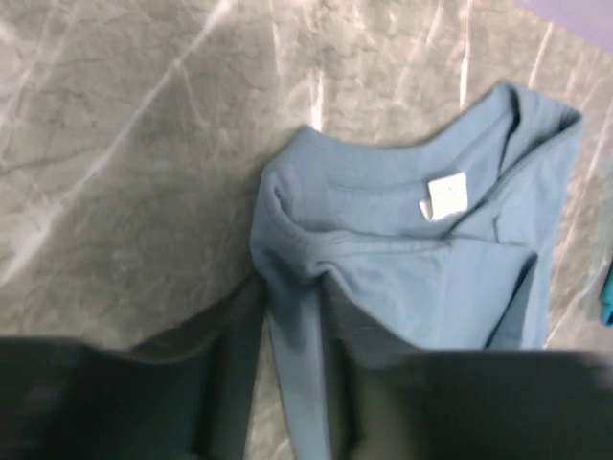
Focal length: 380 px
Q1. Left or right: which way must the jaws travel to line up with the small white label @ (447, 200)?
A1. right

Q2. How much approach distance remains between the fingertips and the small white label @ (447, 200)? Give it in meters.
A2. 0.060 m in the pointing direction.

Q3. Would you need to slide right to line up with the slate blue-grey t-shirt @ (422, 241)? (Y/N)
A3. Y.

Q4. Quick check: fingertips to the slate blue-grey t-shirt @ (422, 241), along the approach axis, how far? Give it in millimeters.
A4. Estimated 39 mm.

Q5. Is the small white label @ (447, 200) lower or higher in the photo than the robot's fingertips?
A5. The small white label @ (447, 200) is higher in the photo.

